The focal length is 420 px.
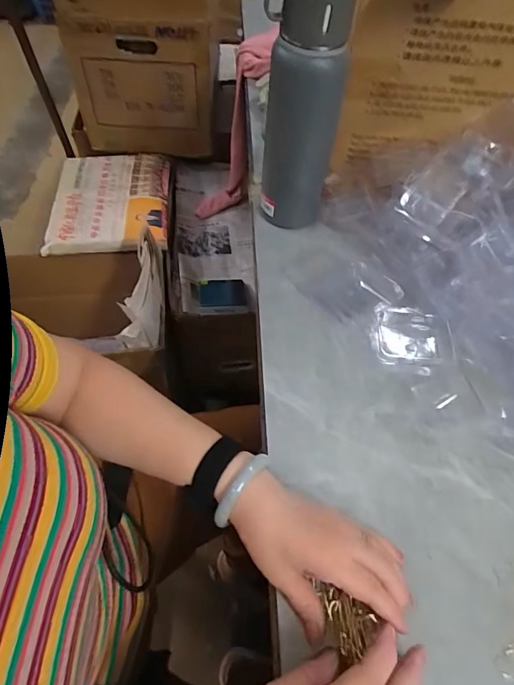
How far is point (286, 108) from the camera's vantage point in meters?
0.475

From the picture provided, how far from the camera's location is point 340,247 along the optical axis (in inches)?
21.61

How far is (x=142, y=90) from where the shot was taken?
1042 millimetres

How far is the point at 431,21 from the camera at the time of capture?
45.8cm

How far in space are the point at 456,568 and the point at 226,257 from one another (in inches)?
33.58

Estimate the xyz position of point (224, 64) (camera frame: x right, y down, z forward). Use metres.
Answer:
(-0.123, -1.047, 1.568)

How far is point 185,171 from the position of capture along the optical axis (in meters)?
1.236

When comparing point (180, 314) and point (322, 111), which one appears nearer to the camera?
point (322, 111)

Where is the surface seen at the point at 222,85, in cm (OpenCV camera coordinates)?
(-12.0, -88.5, 143.3)

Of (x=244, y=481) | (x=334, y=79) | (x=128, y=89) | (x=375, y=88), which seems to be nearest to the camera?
(x=244, y=481)

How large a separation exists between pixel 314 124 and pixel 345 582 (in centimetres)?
45.4

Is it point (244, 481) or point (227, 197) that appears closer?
point (244, 481)

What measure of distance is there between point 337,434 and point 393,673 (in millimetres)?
188

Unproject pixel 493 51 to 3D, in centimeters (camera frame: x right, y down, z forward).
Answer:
(27.1, -33.4, 47.7)

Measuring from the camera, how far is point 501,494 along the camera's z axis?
39.9 centimetres

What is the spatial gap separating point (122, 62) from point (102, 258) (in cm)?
46.7

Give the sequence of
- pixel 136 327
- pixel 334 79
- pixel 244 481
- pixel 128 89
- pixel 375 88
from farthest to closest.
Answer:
1. pixel 128 89
2. pixel 136 327
3. pixel 375 88
4. pixel 334 79
5. pixel 244 481

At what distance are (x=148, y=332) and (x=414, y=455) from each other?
22.58 inches

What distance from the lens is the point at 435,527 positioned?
37.8 cm

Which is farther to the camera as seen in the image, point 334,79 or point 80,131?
point 80,131

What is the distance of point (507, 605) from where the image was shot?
1.140 feet

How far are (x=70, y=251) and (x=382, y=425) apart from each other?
2.731 ft

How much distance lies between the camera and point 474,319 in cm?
48.1
